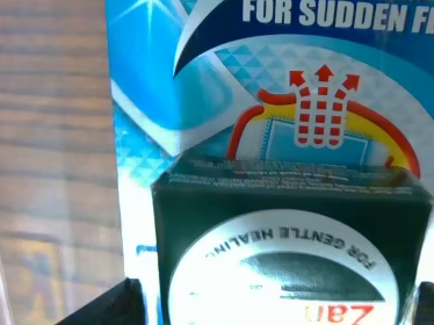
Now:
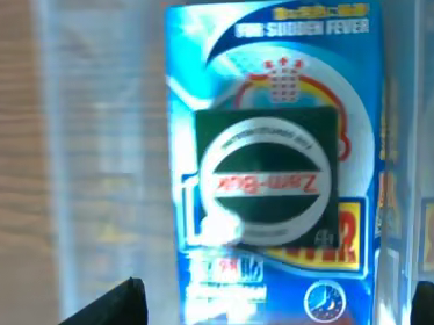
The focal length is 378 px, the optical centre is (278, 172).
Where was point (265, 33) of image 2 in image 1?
[295, 17]
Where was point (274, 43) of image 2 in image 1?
[311, 39]
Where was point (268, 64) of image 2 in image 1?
[296, 77]
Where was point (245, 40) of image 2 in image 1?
[257, 27]
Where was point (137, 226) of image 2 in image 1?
[74, 273]
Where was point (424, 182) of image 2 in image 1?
out of view
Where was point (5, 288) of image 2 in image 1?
out of view
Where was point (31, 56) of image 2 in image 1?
out of view
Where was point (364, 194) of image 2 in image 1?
hidden
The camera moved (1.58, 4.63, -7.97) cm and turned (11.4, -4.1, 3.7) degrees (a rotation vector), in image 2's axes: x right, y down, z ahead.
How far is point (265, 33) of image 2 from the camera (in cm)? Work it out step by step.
In image 1: (295, 17)
Lens distortion: small
Corrected for the turn = (295, 17) rotated by (-11.4, 4.1, -3.7) degrees = (313, 97)
Parallax in y = 97 - 33 = 64 px
Pixels from centre = 97 - 172 = -75 px
Depth = (focal length * move down - pixels from centre * move ahead) / parallax = (378 * 4.63 - (-75) * (-7.97)) / 64 = (1750.14 - 597.75) / 64 = 1152.39 / 64 = 18.0 cm
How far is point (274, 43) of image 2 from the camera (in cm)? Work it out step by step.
In image 1: (311, 39)
Lens distortion: small
Corrected for the turn = (311, 39) rotated by (-11.4, 4.1, -3.7) degrees = (330, 116)
Parallax in y = 116 - 43 = 73 px
Pixels from centre = 116 - 172 = -56 px
Depth = (focal length * move down - pixels from centre * move ahead) / parallax = (378 * 4.63 - (-56) * (-7.97)) / 73 = (1750.14 - 446.32) / 73 = 1303.82 / 73 = 17.9 cm
